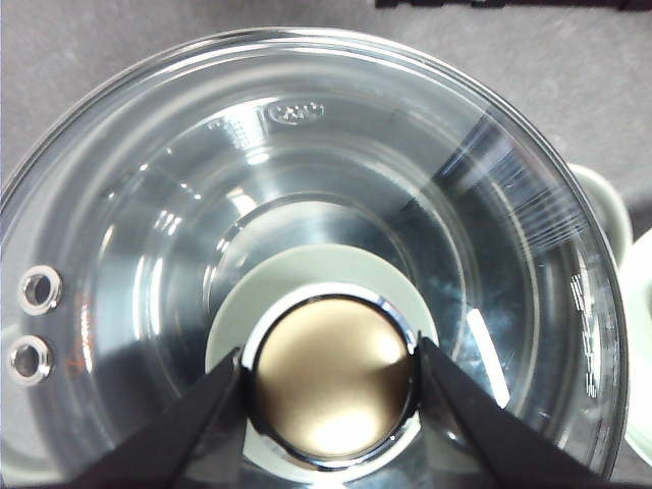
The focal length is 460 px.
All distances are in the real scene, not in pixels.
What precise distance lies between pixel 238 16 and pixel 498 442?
346 mm

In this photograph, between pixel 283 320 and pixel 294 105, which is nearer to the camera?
pixel 283 320

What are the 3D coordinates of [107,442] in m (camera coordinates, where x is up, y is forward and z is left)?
(-0.086, 0.200, 0.100)

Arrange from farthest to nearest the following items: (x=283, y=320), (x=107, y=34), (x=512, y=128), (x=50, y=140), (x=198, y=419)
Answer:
(x=107, y=34), (x=512, y=128), (x=50, y=140), (x=283, y=320), (x=198, y=419)

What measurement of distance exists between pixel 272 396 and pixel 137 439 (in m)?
0.037

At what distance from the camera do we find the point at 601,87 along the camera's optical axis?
0.353m

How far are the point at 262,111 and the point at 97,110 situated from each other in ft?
0.212

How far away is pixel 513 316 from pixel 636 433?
7.49 inches

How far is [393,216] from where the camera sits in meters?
0.287

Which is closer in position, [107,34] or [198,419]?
[198,419]

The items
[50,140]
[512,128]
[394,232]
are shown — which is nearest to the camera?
[50,140]

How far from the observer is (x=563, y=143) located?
1.146ft

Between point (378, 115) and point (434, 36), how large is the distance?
181 mm

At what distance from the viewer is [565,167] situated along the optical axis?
7.35 inches

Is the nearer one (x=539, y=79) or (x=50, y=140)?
(x=50, y=140)

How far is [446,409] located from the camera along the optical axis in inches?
3.71

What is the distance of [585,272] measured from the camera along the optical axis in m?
0.195

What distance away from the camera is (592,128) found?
35.1 cm

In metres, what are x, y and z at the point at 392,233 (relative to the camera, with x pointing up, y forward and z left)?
(0.006, 0.293, -0.034)

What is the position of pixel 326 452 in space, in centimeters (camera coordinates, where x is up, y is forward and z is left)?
(-5.1, 11.4, 0.3)

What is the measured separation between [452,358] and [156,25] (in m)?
0.308

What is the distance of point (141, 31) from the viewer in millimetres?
338

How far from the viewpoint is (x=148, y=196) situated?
0.211 m
